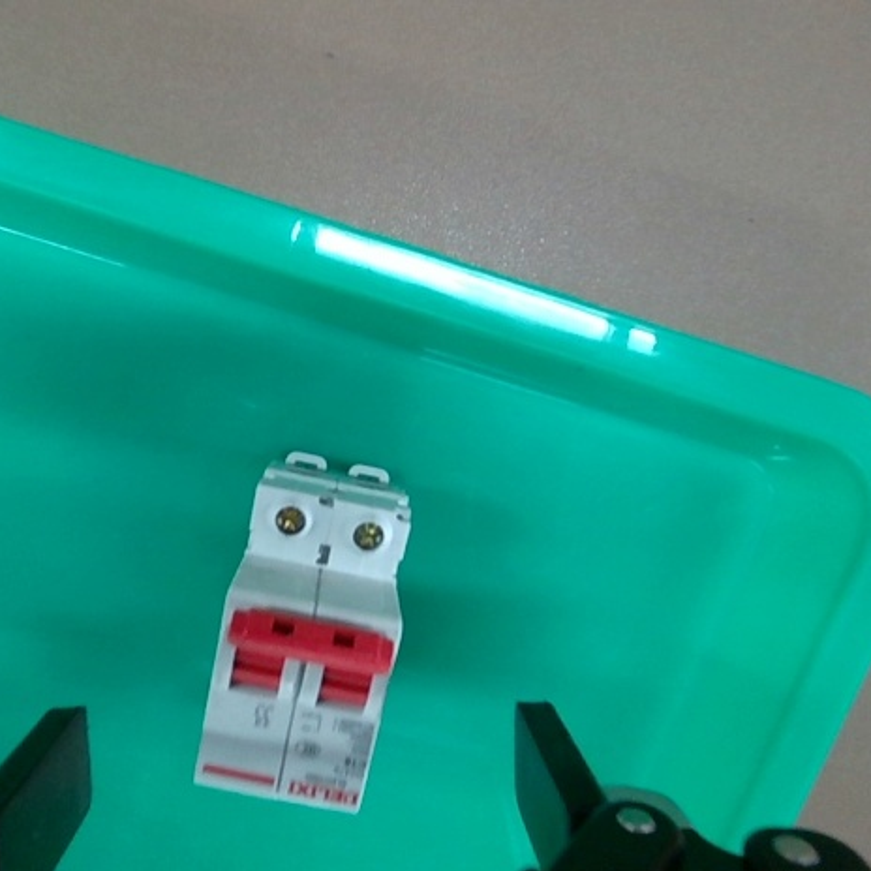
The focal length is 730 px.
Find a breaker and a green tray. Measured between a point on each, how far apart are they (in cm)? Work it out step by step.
Breaker: at (310, 629), depth ~ 14.7 cm
Green tray: at (38, 351), depth ~ 19.5 cm
Difference in the image plane ~ 9.9 cm
Depth difference = 19.5 - 14.7 = 4.8 cm
Straight-line distance = sqrt(difference in the image plane**2 + depth difference**2) = sqrt(9.9**2 + 4.8**2) = 11.0 cm
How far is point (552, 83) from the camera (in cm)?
18.2
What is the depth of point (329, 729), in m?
0.149
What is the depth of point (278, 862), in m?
0.225
